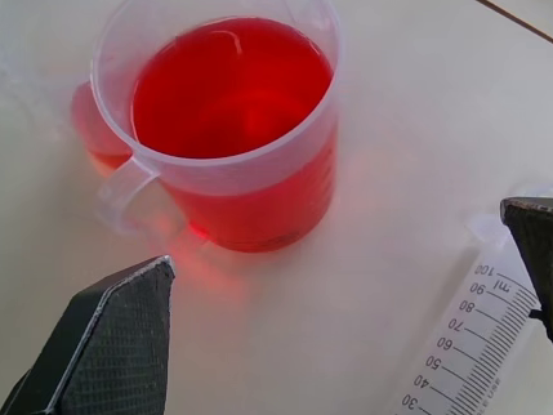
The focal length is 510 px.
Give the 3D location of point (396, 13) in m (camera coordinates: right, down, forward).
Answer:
(0.070, -0.113, 0.296)

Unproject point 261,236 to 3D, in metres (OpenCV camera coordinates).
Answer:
(-0.007, 0.013, 0.229)

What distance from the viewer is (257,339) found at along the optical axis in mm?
231

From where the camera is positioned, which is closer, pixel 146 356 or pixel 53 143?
pixel 146 356

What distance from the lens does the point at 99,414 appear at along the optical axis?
0.221ft

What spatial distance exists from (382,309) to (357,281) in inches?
0.68

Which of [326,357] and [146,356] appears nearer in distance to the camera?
[146,356]

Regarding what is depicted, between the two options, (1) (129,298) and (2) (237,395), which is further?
(2) (237,395)

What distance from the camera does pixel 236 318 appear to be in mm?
235

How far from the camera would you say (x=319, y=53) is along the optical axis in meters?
0.199

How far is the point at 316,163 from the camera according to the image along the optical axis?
0.194 m

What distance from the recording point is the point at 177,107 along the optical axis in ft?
0.703

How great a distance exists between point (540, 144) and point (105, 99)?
21.3 centimetres

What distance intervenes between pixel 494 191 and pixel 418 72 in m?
0.079

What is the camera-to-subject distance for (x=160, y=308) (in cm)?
9.6

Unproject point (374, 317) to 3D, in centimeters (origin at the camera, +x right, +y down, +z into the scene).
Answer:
(4.5, 5.1, 23.1)

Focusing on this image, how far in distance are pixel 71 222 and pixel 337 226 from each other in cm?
13.6

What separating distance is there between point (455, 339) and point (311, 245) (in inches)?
3.11

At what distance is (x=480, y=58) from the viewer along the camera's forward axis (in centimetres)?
28.2

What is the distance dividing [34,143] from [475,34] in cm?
25.5

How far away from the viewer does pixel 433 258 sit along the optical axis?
240mm
